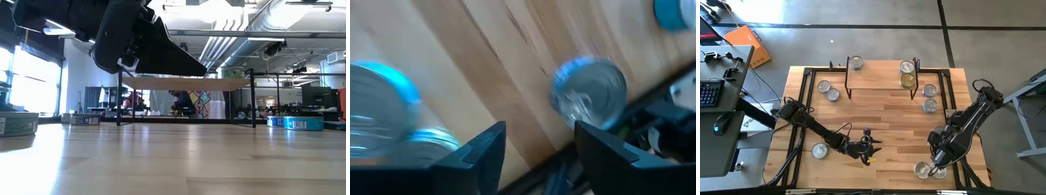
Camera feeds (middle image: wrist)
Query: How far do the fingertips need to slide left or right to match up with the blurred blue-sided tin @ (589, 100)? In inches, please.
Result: Right: 2.4 inches
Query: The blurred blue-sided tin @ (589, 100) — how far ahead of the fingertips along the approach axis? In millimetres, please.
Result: 89 millimetres
